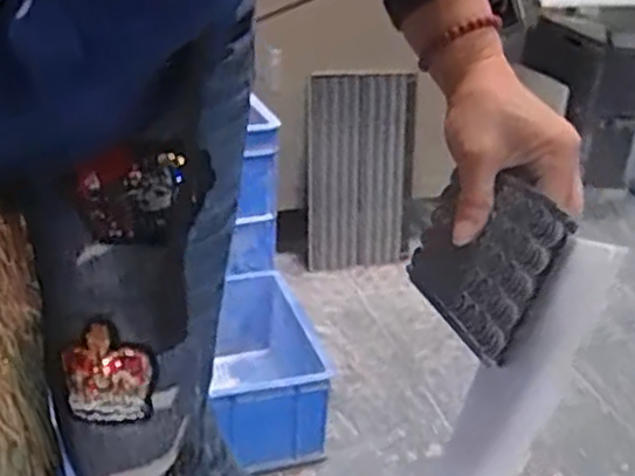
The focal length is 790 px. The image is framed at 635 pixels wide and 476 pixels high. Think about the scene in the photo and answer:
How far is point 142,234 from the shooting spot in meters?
0.572

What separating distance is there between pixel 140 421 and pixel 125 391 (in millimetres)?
29

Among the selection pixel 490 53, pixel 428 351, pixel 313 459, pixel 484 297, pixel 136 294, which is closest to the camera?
pixel 484 297

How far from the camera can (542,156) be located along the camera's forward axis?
0.462 metres

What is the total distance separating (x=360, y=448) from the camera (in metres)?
1.343

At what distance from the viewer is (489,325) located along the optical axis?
41.8cm

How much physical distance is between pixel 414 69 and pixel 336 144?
24.9 cm

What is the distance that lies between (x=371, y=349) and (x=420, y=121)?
57.4 cm

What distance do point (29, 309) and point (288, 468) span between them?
0.795 metres

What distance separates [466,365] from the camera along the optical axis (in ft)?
4.988

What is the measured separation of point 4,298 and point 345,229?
138.9cm

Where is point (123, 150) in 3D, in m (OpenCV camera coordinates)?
(-0.135, -0.061, 0.557)

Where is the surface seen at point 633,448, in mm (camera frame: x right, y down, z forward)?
(555, 370, 1376)

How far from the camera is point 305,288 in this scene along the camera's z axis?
6.145ft

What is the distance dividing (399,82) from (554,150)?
1.397 m

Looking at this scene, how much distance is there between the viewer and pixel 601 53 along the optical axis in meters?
2.230

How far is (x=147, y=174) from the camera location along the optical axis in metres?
0.562

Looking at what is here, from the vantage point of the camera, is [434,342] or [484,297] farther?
[434,342]

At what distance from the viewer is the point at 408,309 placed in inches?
69.66

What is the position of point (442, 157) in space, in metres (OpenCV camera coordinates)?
(0.294, -0.190, 1.860)

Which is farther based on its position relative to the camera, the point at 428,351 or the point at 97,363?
the point at 428,351

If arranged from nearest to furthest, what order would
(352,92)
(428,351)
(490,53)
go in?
(490,53) < (428,351) < (352,92)

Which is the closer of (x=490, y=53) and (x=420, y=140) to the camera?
(x=490, y=53)
